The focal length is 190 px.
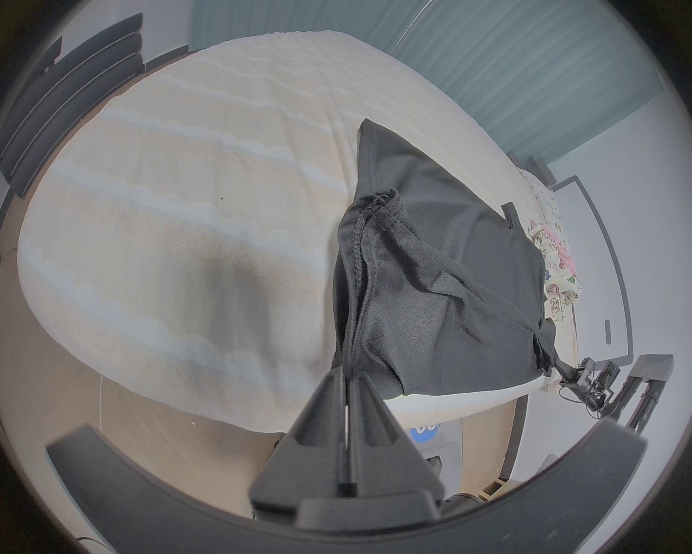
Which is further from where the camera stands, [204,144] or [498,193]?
[498,193]

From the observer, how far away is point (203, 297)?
89mm

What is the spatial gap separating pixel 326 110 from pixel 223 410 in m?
0.30

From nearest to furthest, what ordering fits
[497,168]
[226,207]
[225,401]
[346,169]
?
[225,401] < [226,207] < [346,169] < [497,168]

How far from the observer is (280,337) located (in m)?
0.10

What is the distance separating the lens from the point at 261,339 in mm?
98

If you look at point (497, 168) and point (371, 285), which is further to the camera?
point (497, 168)

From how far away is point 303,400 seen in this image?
0.331ft

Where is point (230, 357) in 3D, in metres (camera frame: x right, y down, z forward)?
(-0.063, 0.044, 0.088)

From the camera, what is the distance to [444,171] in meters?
0.23

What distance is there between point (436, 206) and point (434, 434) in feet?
1.51

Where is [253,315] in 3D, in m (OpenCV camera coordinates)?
(-0.052, 0.022, 0.099)

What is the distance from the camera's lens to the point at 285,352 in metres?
0.10

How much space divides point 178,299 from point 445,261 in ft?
0.66

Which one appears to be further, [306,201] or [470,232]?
[470,232]

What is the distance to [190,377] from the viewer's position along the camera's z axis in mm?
77

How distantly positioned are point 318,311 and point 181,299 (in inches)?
3.23

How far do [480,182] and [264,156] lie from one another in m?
0.44

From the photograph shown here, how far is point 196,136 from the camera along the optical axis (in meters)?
0.11

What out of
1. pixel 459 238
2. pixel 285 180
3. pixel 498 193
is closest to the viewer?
pixel 285 180

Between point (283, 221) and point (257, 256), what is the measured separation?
0.101 feet

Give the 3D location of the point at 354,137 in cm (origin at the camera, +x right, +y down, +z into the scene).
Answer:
(1.1, -16.2, 18.7)

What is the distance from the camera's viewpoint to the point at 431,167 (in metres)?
0.22
